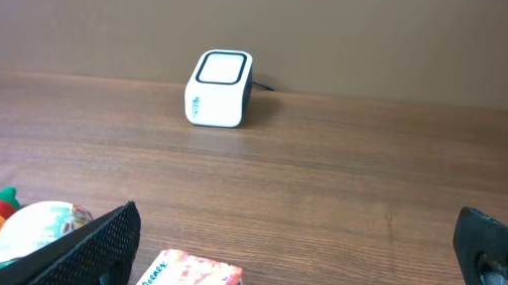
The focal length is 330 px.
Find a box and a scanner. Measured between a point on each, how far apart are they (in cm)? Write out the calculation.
Box: pixel (184, 269), depth ~ 25.4 cm
Scanner: pixel (221, 89), depth ~ 49.4 cm
Gap in the image plane ~ 15.3 cm
Depth gap = 49.4 - 25.4 = 24.0 cm
Total distance = sqrt(gap in the image plane**2 + depth gap**2) = sqrt(15.3**2 + 24.0**2) = 28.5 cm
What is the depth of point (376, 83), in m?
0.611
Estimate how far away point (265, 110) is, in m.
0.569
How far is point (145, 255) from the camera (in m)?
0.297
